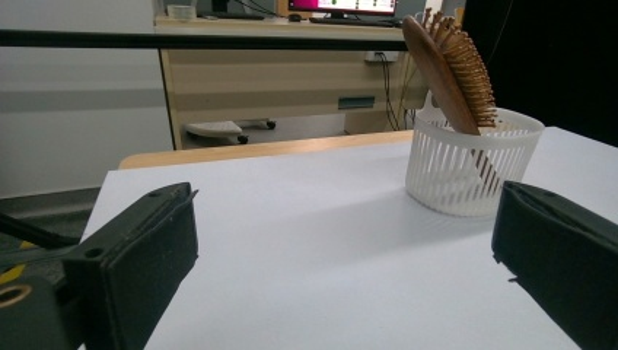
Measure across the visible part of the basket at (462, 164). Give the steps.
True span ≈ 11.4 cm
Edges: (411, 150), (523, 169)
Apparent span = √((523 - 411)² + (169 - 150)²) = 114 px
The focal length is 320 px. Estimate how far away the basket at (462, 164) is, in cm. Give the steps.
Distance from the camera = focal length × true span / apparent span = 320 × 11.4 / 114 = 32.0 cm
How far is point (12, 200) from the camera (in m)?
1.22
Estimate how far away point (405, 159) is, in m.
0.46
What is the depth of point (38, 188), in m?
1.25
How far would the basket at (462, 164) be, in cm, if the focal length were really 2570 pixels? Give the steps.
Distance from the camera = focal length × true span / apparent span = 2570 × 11.4 / 114 = 257.0 cm
